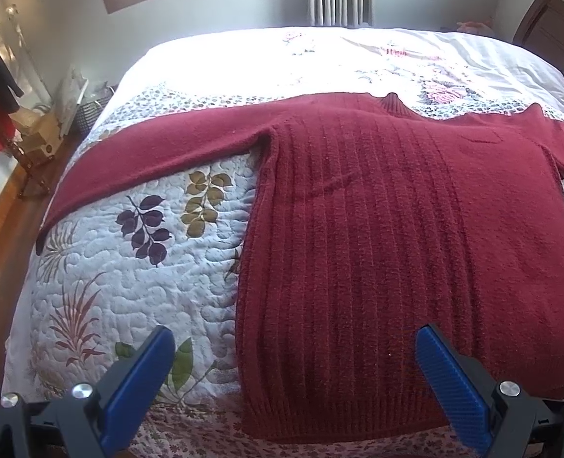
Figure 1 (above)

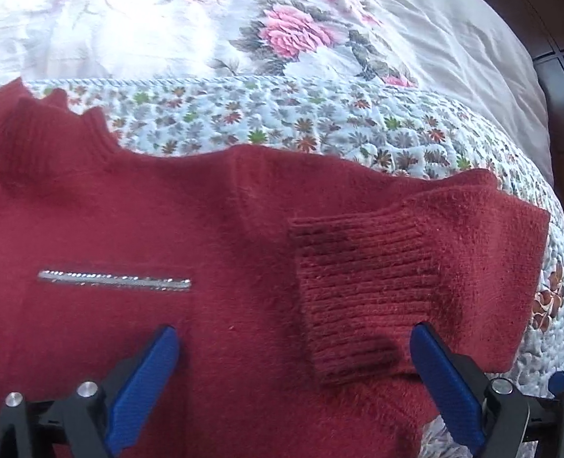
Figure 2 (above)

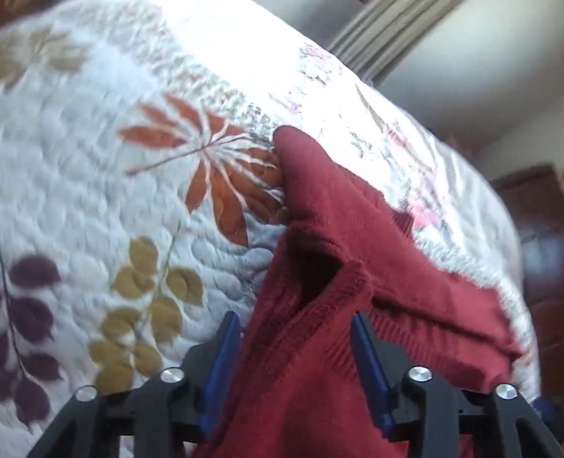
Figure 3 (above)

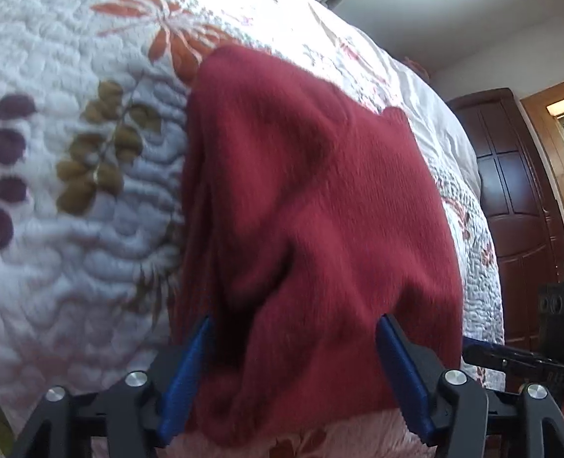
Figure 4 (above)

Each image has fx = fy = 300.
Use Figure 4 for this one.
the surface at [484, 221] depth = 66.6 cm
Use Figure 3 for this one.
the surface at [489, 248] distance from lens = 92.8 cm
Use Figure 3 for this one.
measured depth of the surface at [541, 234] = 105.0 cm
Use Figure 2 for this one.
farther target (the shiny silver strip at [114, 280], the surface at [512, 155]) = the surface at [512, 155]
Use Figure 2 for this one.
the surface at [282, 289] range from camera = 13.6 cm
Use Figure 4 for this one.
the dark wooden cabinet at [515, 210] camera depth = 104.2 cm
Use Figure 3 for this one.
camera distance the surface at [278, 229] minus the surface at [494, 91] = -118.5 cm
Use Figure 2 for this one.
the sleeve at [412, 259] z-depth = 13.6 cm
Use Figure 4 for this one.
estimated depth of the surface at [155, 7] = 19.6 cm
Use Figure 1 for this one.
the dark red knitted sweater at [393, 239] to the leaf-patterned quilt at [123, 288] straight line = 30.2 cm
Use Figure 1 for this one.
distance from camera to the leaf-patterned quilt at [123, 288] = 30.3 cm
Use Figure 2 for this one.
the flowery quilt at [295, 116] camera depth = 21.7 cm
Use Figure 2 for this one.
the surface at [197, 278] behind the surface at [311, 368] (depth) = 2.1 cm
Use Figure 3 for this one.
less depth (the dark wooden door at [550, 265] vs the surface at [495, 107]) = the dark wooden door at [550, 265]
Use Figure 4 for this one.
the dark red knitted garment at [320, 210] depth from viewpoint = 16.9 cm
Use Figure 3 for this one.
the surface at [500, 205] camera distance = 106.7 cm
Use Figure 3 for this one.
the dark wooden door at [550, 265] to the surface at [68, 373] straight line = 156.1 cm
